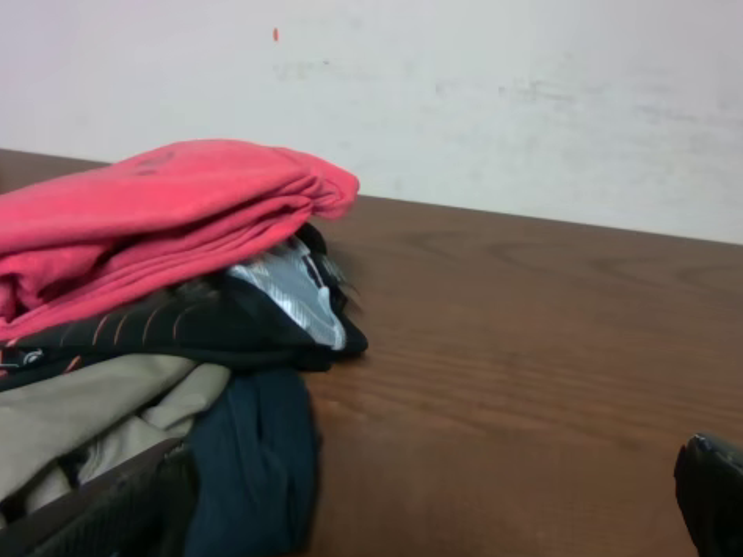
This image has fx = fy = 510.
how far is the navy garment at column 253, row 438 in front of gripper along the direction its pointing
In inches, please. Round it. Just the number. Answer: 5
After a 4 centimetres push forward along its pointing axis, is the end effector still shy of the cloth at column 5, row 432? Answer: Yes
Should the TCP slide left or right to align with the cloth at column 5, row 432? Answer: left
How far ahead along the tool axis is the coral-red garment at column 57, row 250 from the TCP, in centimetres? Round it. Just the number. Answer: 15
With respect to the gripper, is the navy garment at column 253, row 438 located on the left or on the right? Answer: left
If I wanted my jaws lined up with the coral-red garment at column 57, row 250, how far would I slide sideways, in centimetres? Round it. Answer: left: 18
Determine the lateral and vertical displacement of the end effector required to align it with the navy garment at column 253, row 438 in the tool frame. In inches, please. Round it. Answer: left: 4; down: 4
